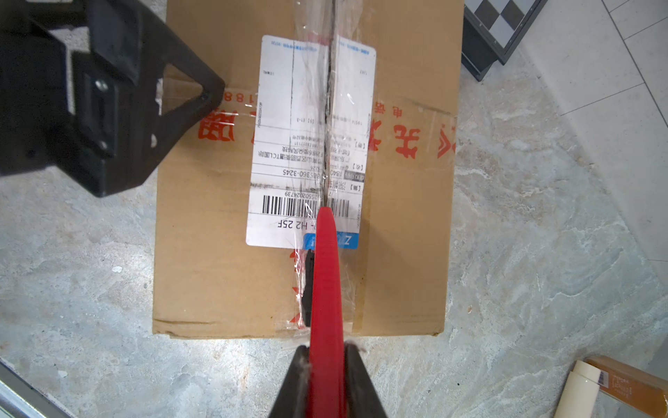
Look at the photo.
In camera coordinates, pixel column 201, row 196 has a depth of 14.7 centimetres.
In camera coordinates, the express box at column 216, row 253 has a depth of 14.9 centimetres.
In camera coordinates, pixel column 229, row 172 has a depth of 14.9 centimetres.
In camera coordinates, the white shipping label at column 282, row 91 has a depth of 15.4 centimetres.
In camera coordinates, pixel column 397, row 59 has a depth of 16.4 centimetres.
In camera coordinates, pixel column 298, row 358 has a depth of 8.0 centimetres.
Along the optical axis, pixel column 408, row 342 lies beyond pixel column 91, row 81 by 24.0 centimetres.
